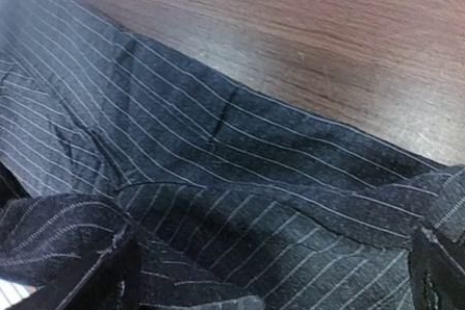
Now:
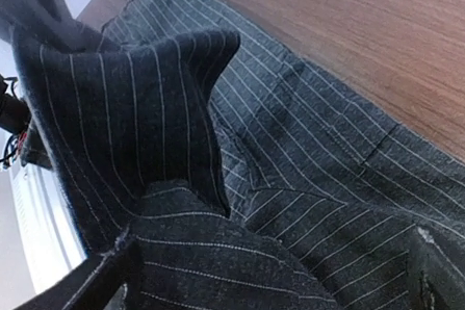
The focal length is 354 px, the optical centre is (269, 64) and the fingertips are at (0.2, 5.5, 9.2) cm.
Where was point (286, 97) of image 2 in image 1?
[124, 82]
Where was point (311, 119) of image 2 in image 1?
[151, 100]
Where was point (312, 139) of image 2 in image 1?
[157, 123]
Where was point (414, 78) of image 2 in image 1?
[255, 26]
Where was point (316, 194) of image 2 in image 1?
[175, 181]
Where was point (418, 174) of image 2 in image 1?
[273, 140]
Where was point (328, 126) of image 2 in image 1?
[169, 105]
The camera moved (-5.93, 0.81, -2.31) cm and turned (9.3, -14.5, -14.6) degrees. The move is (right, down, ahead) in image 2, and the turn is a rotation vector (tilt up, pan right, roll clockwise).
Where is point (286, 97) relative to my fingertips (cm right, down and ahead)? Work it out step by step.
Same point in image 1: (124, 82)
Lens distortion: too large to triangulate
Estimated depth ~ 27.6 cm
Right of the camera = (x - centre x) * depth / focal length = (286 - 269) * 27.6 / 354 = 1.3 cm
Down from the camera = (y - centre y) * depth / focal length = (97 - 64) * 27.6 / 354 = 2.6 cm
From the fingertips = (right, down, depth) - fingertips = (1.3, 2.6, 27.6) - (0.2, 5.5, 9.2) = (1.1, -2.9, 18.4) cm
Between the fingers? no
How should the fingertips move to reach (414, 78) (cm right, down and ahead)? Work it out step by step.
Same point in image 1: (255, 26)
Lens distortion: too large to triangulate
Estimated depth ~ 25.5 cm
Right of the camera ~ 11.1 cm
Down from the camera ~ 1.1 cm
From the fingertips = (right, down, depth) - fingertips = (11.1, 1.1, 25.5) - (0.2, 5.5, 9.2) = (10.9, -4.4, 16.3) cm
Between the fingers? no
